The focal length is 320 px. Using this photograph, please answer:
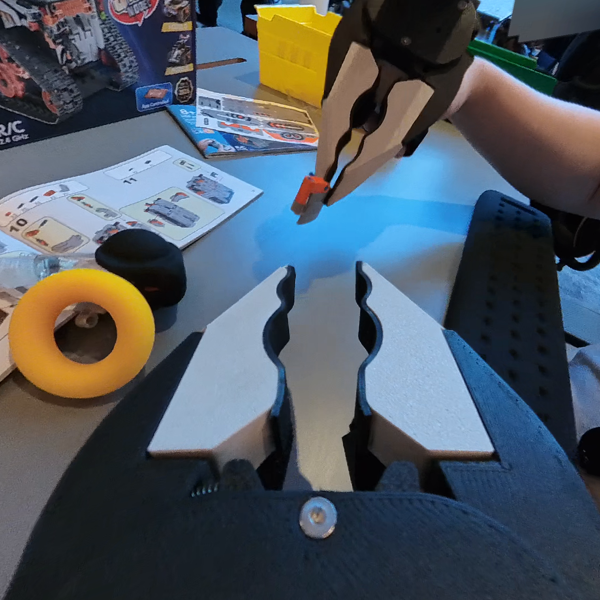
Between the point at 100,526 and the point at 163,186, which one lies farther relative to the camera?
the point at 163,186

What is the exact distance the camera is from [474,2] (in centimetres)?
19.8

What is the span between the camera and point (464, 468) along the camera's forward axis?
58 mm

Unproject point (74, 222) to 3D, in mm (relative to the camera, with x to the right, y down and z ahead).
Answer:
(-168, -59, 256)

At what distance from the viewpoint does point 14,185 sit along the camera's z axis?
28.2cm

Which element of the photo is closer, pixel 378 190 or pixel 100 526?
pixel 100 526

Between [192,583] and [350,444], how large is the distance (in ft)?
0.519

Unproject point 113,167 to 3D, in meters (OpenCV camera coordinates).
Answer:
(-0.176, -0.128, 0.321)

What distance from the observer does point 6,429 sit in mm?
170

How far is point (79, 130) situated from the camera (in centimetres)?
35.3

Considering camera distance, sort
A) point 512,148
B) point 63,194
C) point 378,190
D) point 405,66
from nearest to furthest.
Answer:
point 405,66, point 63,194, point 512,148, point 378,190

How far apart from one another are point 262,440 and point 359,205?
0.336 meters

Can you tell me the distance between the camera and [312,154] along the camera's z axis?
1.404 ft

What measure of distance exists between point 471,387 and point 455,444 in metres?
0.017

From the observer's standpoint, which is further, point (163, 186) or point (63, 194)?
point (163, 186)

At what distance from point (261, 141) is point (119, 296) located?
32.0cm

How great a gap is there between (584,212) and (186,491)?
0.463 m

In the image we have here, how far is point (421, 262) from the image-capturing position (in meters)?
0.319

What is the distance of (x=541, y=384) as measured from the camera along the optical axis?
8.51 inches

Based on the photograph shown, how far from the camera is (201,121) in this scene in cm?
41.2

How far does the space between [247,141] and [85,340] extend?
0.310 m

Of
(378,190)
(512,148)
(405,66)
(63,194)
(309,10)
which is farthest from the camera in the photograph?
(309,10)

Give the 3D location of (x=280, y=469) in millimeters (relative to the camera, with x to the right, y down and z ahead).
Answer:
(-9, 92, 175)
